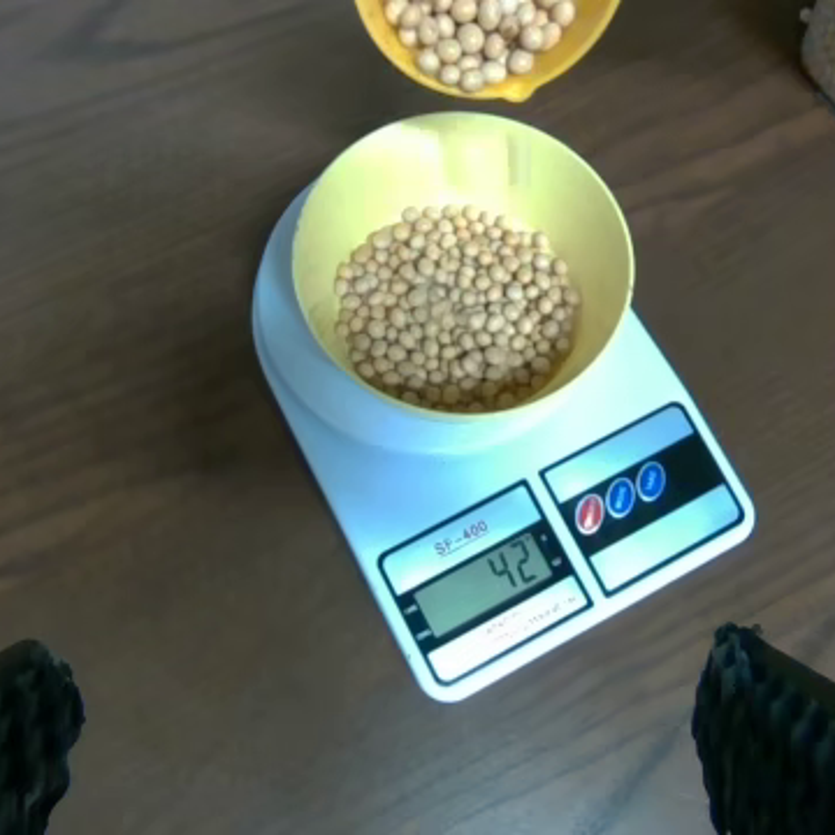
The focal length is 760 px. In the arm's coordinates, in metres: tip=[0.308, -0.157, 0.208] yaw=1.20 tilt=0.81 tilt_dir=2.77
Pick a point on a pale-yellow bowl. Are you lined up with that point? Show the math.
Pale-yellow bowl: at (446, 158)
Spot straight below the gripper: (383, 693)
Error right in the picture ≈ 0.024 m
Error up in the picture ≈ 0.196 m
Picture right, in the arm's axes = (cos(yaw), sin(yaw)) = (cos(1.20), sin(1.20)) = (0.362, 0.932)
Picture up, in the arm's axes = (-sin(yaw), cos(yaw)) = (-0.932, 0.362)
Move = error right × picture right + error up × picture up = 0.024 × (0.362, 0.932) + 0.196 × (-0.932, 0.362) = (-0.174, 0.093) m
Target = tip + move = (0.308, -0.157) + (-0.174, 0.093) = (0.134, -0.064) m
Length of the move = √((-0.174)² + 0.093²) = 0.197 m
Lined up (within 0.02 m)? 0.197 ≥ 0.02, so no
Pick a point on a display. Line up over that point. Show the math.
Display: at (509, 569)
Spot straight below the gripper: (383, 693)
Error right in the picture ≈ 0.049 m
Error up in the picture ≈ 0.046 m
Picture right, in the arm's axes = (cos(yaw), sin(yaw)) = (cos(1.20), sin(1.20)) = (0.362, 0.932)
Picture up, in the arm's axes = (-sin(yaw), cos(yaw)) = (-0.932, 0.362)
Move = error right × picture right + error up × picture up = 0.049 × (0.362, 0.932) + 0.046 × (-0.932, 0.362) = (-0.025, 0.062) m
Target = tip + move = (0.308, -0.157) + (-0.025, 0.062) = (0.283, -0.095) m
Length of the move = √((-0.025)² + 0.062²) = 0.067 m
Lined up already (within 0.02 m)? 0.067 ≥ 0.02, so no
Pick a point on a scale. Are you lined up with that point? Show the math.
Scale: at (518, 523)
Spot straight below the gripper: (383, 693)
Error right in the picture ≈ 0.053 m
Error up in the picture ≈ 0.063 m
Picture right, in the arm's axes = (cos(yaw), sin(yaw)) = (cos(1.20), sin(1.20)) = (0.362, 0.932)
Picture up, in the arm's axes = (-sin(yaw), cos(yaw)) = (-0.932, 0.362)
Move = error right × picture right + error up × picture up = 0.053 × (0.362, 0.932) + 0.063 × (-0.932, 0.362) = (-0.040, 0.072) m
Target = tip + move = (0.308, -0.157) + (-0.040, 0.072) = (0.268, -0.085) m
Length of the move = √((-0.040)² + 0.072²) = 0.082 m
Lined up (within 0.02 m)? 0.082 ≥ 0.02, so no
